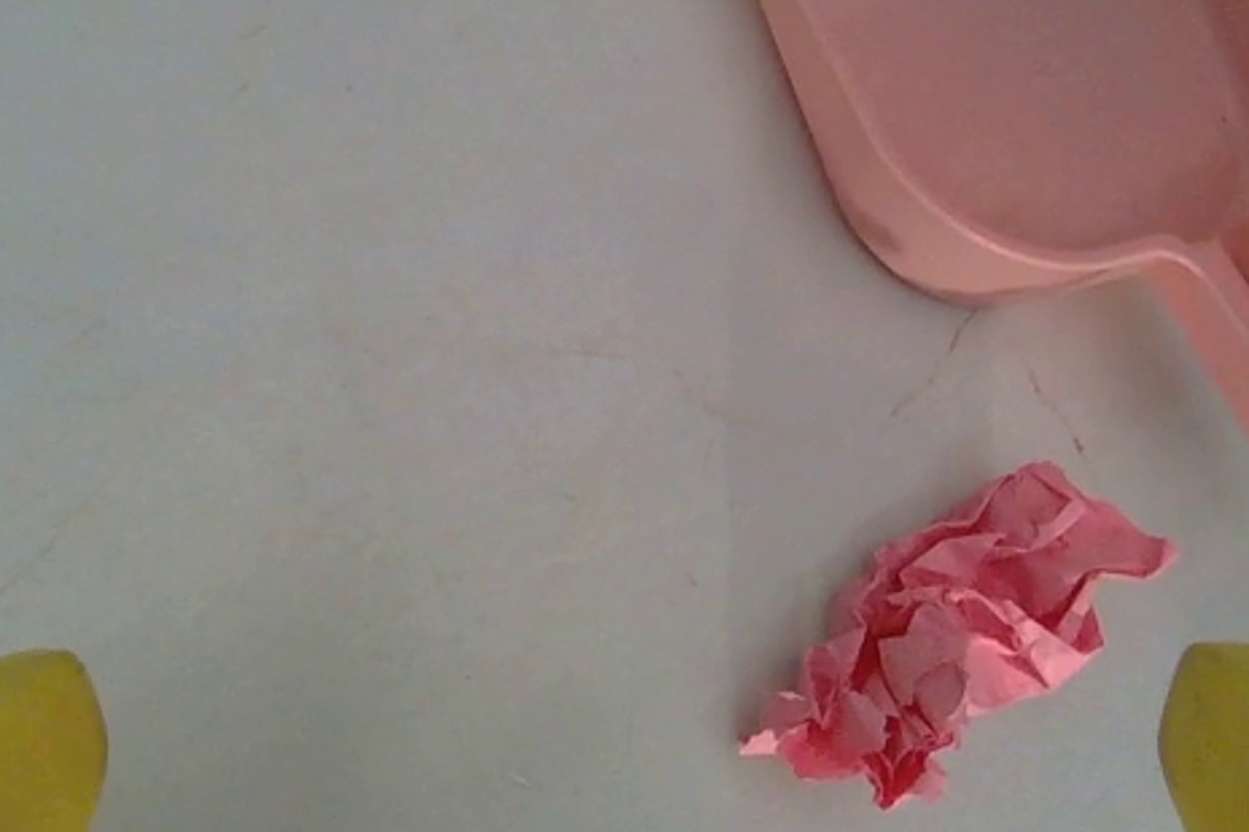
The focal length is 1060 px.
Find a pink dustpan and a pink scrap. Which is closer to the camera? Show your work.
Pink dustpan: pixel (1061, 79), depth ≈ 25.1 cm
Pink scrap: pixel (967, 620), depth ≈ 18.7 cm
Comparison: 18.7 < 25.1
Closer: pink scrap
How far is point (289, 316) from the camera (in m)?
0.182
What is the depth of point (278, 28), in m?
0.199
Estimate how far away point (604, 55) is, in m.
0.218
